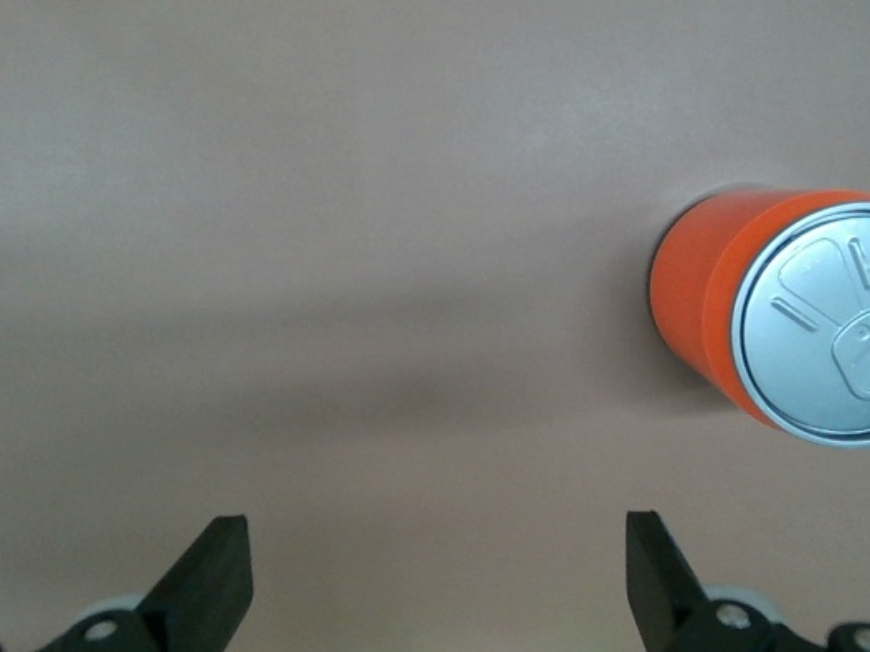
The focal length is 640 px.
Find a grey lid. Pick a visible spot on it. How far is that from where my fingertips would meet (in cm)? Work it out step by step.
Where the fingertips would meet: at (439, 522), depth: about 16.4 cm
Grey lid: at (860, 329), depth: about 41.8 cm
Ahead = object depth - fingertip depth = 41.8 - 16.4 = 25.4 cm
Right of the fingertips: about 26.1 cm
Down from the fingertips: about -3.4 cm
Total distance = sqrt(ahead^2 + right^2 + down^2) = sqrt(25.4^2 + 26.1^2 + (-3.4)^2) = 36.6 cm
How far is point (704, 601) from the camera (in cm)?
11.5
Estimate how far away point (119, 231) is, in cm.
62.7
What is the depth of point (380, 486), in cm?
66.3
